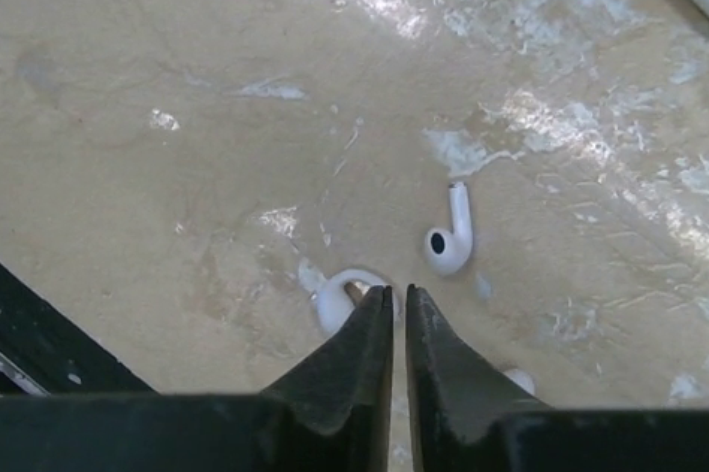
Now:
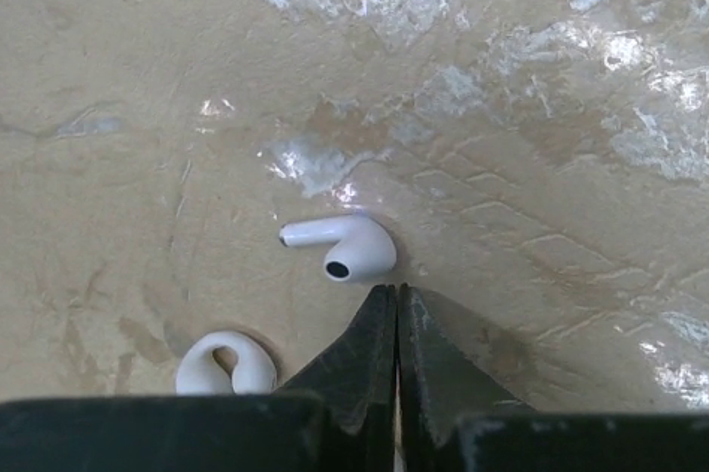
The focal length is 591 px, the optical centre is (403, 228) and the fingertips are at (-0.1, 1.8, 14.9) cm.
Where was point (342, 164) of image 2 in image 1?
[484, 157]
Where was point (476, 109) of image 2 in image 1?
[592, 135]
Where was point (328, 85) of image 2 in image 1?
[485, 98]
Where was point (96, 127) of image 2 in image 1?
[279, 93]
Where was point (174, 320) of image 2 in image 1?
[310, 258]
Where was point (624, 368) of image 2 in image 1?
[663, 334]
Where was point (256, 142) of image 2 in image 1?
[417, 129]
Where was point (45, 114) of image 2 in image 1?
[235, 74]
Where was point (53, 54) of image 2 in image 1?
[255, 29]
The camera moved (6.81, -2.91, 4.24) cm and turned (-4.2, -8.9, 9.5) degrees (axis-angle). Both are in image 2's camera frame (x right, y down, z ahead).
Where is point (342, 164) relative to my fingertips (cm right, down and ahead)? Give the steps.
In image 1: (484, 157)
Lens distortion: small
Corrected for the turn = (484, 157) rotated by (4.2, 8.9, -9.5) degrees = (564, 89)
Disparity in x = 564 - 342 = 222 px
Pixels from centre = 564 - 403 = 161 px
Depth = (focal length · move right - pixels from centre · move ahead) / disparity = (591 · 6.81 - 161 · 4.24) / 222 = (4024.71 - 682.64) / 222 = 3342.07 / 222 = 15.1 cm
Right of the camera = (x - centre x) · depth / focal length = (342 - 403) · 15.1 / 591 = -1.6 cm
Down from the camera = (y - centre y) · depth / focal length = (164 - 228) · 15.1 / 591 = -1.6 cm
Offset = (right, down, depth) - fingertips = (-1.6, -1.6, 15.1) - (-0.1, 1.8, 14.9) = (-1.5, -3.4, 0.2) cm
Between the fingers? no
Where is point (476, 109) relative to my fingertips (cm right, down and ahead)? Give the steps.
In image 1: (592, 135)
Lens distortion: small
Corrected for the turn = (592, 135) rotated by (4.2, 8.9, -9.5) degrees = (680, 42)
Disparity in x = 680 - 476 = 204 px
Pixels from centre = 680 - 403 = 277 px
Depth = (focal length · move right - pixels from centre · move ahead) / disparity = (591 · 6.81 - 277 · 4.24) / 204 = (4024.71 - 1174.48) / 204 = 2850.23 / 204 = 14.0 cm
Right of the camera = (x - centre x) · depth / focal length = (476 - 403) · 14.0 / 591 = 1.7 cm
Down from the camera = (y - centre y) · depth / focal length = (109 - 228) · 14.0 / 591 = -2.8 cm
Offset = (right, down, depth) - fingertips = (1.7, -2.8, 14.0) - (-0.1, 1.8, 14.9) = (1.8, -4.6, -0.9) cm
Between the fingers? no
